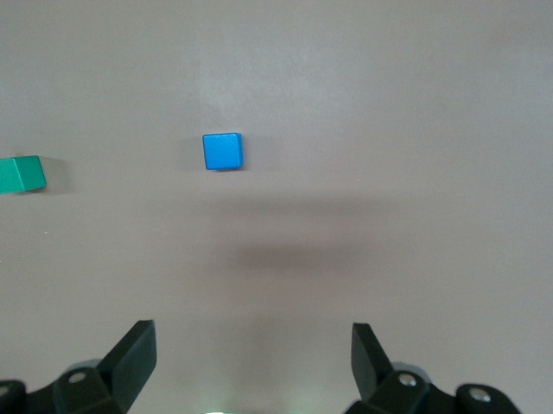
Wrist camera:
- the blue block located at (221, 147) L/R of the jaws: Left
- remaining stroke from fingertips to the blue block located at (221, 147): 32.5 cm
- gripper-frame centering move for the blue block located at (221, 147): Left by 6.7 cm, up by 11.0 cm
